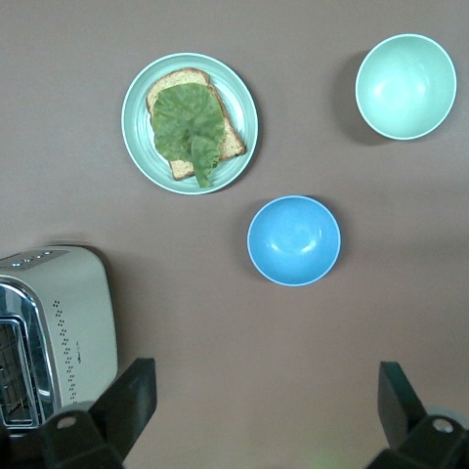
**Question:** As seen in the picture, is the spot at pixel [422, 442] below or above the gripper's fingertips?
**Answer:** In the picture, the spot at pixel [422, 442] is below the gripper's fingertips.

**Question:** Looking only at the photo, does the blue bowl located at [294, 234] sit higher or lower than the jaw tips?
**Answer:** The blue bowl located at [294, 234] is higher in the photo.

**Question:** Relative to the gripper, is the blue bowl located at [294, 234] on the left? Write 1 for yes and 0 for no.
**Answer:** 0

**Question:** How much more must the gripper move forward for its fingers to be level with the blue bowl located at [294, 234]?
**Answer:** 0.438 m in the pointing direction.

